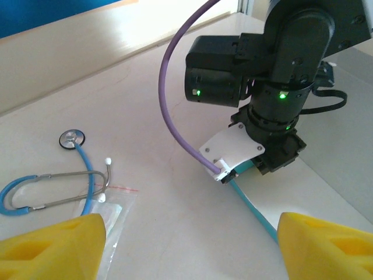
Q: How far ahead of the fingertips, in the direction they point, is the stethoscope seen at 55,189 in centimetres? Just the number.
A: 23.1
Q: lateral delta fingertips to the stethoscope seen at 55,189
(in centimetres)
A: left by 21.9
